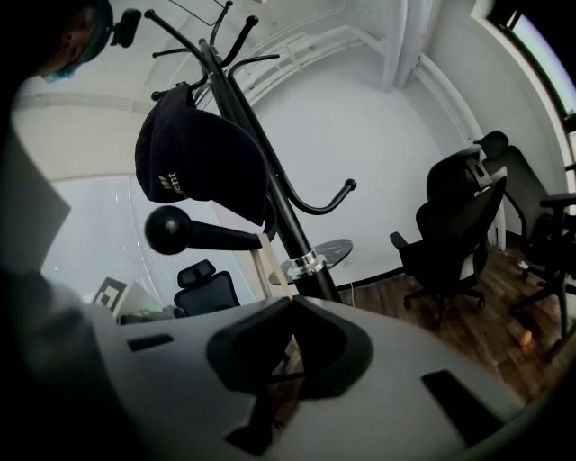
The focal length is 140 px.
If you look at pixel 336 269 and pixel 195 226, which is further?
pixel 336 269

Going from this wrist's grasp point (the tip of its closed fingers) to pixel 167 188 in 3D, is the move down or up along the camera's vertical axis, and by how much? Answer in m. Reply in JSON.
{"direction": "up", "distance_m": 0.096}

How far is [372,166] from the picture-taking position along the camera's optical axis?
3.906 ft

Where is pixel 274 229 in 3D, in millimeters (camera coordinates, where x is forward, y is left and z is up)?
(136, 16, 0)

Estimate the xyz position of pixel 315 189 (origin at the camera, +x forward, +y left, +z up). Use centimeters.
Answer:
(147.9, -27.0, 44.4)

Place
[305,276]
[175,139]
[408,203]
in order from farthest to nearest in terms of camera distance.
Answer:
1. [408,203]
2. [305,276]
3. [175,139]

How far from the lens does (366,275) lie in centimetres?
143.5

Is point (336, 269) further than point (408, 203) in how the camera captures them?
Yes

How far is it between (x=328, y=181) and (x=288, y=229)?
1408mm

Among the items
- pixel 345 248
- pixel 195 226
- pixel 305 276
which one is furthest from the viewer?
pixel 345 248

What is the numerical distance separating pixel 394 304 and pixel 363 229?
0.813 m

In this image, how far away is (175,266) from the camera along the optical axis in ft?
3.844

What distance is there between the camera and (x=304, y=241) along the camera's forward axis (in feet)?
0.532

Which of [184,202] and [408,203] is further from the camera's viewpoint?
[184,202]

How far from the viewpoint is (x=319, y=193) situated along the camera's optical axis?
4.817ft

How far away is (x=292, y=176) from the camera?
1.557 metres

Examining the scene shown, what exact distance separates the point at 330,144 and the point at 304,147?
29.9cm

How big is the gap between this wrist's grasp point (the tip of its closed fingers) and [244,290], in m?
2.010

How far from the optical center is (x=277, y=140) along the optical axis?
154.0 centimetres

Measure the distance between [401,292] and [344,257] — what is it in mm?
884

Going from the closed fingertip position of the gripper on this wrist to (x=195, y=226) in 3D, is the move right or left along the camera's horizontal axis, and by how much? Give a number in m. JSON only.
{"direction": "left", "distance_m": 0.049}

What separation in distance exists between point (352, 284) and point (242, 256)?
154.3 centimetres

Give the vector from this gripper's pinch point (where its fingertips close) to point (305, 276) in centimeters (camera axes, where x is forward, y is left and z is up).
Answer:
(4.8, -2.4, -0.3)

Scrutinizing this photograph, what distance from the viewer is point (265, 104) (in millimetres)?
1496

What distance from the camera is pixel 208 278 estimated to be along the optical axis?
3.357 feet

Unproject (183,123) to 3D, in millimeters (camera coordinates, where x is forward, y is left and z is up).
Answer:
(89, 102, 100)

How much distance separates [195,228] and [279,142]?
5.996ft
